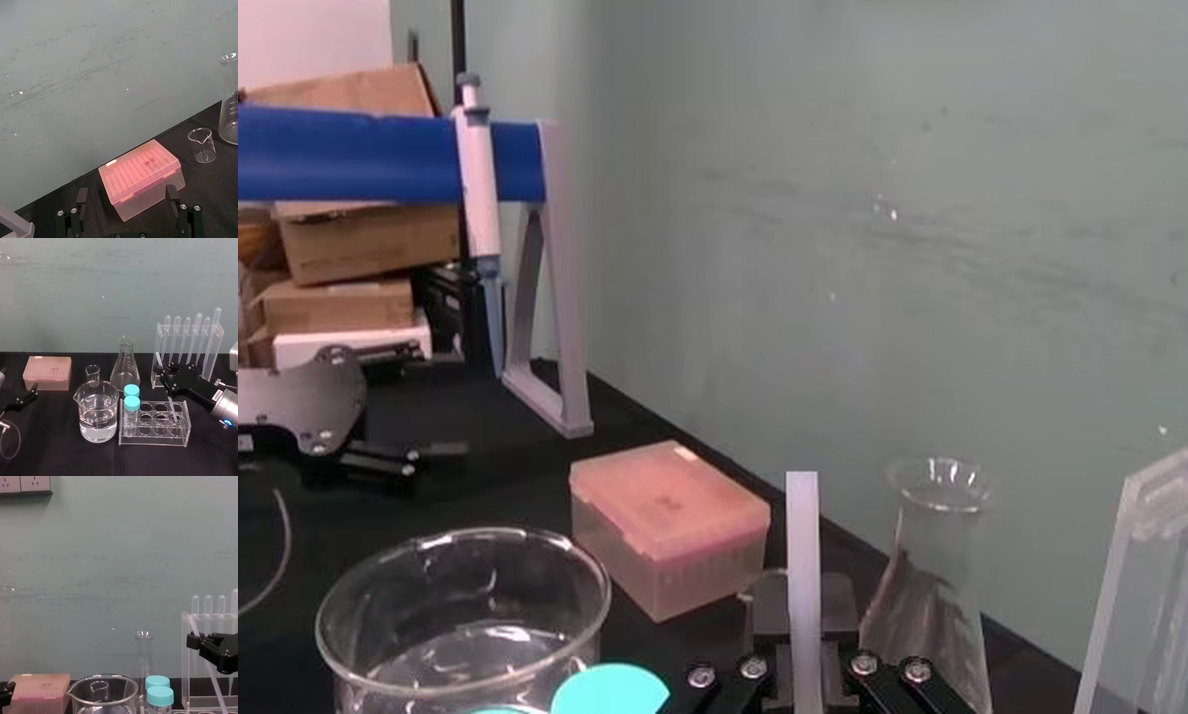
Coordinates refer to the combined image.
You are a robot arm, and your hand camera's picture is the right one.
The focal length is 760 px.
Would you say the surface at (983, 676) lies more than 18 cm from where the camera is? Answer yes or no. Yes.
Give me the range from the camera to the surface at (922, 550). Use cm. ~30.0 cm.
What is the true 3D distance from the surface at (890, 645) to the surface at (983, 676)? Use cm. ~4.5 cm.
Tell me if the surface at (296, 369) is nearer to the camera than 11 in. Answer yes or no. No.
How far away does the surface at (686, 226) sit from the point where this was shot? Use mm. ~1160 mm.
